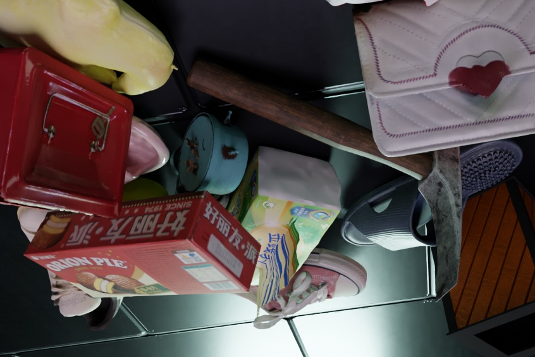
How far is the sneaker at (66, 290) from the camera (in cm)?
75.1
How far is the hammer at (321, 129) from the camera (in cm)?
56.6
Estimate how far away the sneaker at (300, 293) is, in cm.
83.9
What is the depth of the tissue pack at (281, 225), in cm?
70.2
